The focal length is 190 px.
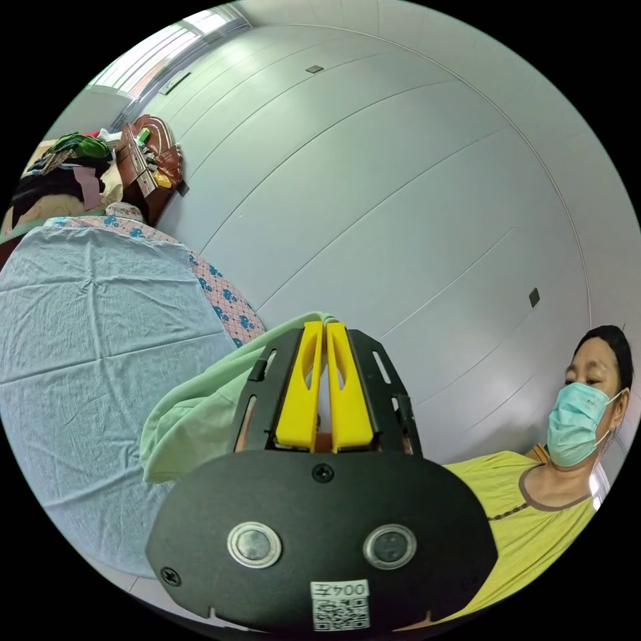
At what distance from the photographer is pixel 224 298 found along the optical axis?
1257 millimetres

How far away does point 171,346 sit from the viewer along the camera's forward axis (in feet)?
2.243

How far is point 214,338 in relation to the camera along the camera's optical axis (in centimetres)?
95.9

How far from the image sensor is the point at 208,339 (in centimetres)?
91.3

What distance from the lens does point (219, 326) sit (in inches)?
41.46

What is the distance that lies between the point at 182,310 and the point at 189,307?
0.191ft

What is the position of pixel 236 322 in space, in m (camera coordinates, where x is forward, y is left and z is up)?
(1.218, 0.611, 0.019)

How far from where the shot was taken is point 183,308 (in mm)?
864

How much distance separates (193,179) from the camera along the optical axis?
1360 millimetres

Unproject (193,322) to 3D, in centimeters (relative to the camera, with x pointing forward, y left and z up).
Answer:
(87.7, 71.0, 1.9)

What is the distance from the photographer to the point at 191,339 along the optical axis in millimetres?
809

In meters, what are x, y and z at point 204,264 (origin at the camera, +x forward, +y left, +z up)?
(1.247, 0.930, 0.476)

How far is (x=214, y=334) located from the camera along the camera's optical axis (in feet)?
3.190
